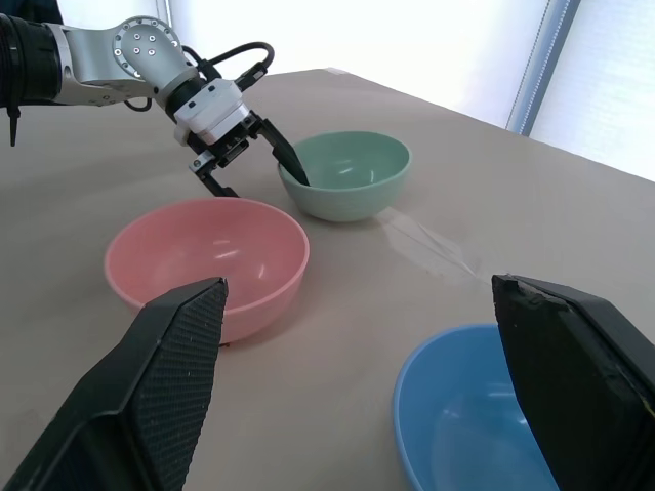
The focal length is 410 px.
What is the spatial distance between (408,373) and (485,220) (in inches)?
11.45

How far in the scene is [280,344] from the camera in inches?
10.97

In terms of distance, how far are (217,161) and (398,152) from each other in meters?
0.19

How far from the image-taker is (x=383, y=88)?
869 mm

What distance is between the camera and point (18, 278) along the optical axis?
30.8 centimetres

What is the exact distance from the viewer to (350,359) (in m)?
0.27

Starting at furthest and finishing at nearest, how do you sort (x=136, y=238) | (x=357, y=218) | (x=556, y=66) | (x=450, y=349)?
(x=556, y=66) > (x=357, y=218) > (x=136, y=238) > (x=450, y=349)

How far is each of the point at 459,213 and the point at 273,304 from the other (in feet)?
0.90

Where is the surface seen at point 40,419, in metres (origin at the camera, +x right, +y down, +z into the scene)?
(-0.162, 0.098, 0.223)

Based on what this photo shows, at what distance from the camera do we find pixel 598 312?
0.232 feet

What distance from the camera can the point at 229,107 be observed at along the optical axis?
13.27 inches

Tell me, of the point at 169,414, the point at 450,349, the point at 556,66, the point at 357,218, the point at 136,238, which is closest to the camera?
the point at 169,414

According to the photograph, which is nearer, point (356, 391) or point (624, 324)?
point (624, 324)

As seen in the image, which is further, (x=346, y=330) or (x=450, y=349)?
(x=346, y=330)

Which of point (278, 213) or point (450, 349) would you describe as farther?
point (278, 213)

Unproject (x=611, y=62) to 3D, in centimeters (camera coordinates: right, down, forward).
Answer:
(54.0, -34.9, 76.6)

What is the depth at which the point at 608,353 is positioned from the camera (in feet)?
0.21

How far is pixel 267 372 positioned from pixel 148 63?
27.4 centimetres

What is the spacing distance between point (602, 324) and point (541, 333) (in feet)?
0.04

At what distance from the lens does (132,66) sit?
338mm

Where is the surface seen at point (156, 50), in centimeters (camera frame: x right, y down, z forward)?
(-14.6, -16.6, 33.9)

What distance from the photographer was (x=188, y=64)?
0.35m
